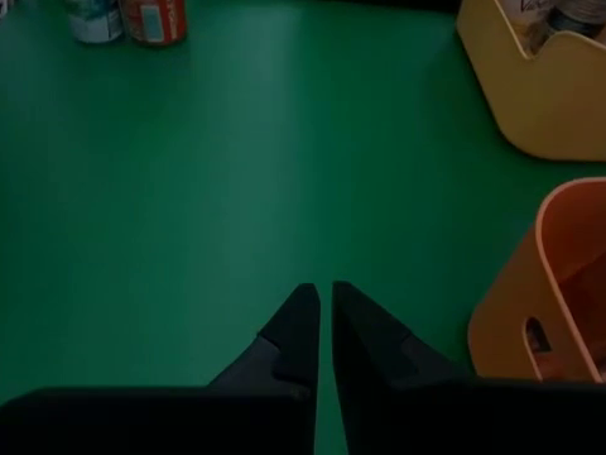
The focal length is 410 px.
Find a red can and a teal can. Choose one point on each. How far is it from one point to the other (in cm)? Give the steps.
Red can: at (145, 27), depth ≈ 42.2 cm
Teal can: at (100, 23), depth ≈ 41.5 cm
Difference across the image ≈ 4.5 cm
Depth difference = 42.2 - 41.5 = 0.7 cm
Distance = √(difference across the image² + depth difference²) = √(4.5² + 0.7²) = 4.6 cm
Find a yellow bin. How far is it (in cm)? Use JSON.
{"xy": [580, 99], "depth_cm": 31.6}
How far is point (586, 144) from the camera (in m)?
0.35
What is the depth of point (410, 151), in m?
0.38
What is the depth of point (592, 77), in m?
0.30
